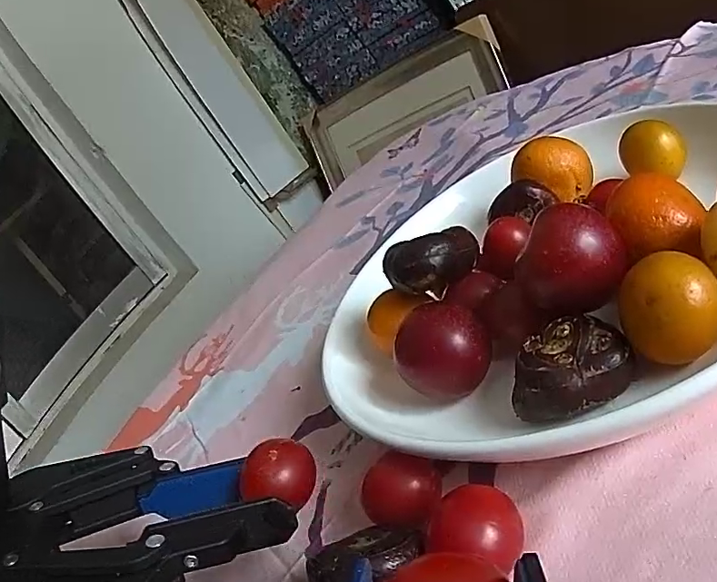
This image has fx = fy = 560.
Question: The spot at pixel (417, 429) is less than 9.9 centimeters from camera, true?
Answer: nope

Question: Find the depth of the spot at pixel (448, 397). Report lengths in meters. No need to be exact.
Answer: 0.22 meters.

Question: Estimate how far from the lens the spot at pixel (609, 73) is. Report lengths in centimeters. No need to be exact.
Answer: Approximately 53 centimeters.

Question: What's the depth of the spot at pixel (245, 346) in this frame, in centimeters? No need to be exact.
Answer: Close to 46 centimeters.

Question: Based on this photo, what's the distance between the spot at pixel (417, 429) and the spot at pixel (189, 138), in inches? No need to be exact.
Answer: Estimated: 59 inches.

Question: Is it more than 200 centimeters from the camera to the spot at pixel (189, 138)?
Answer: nope

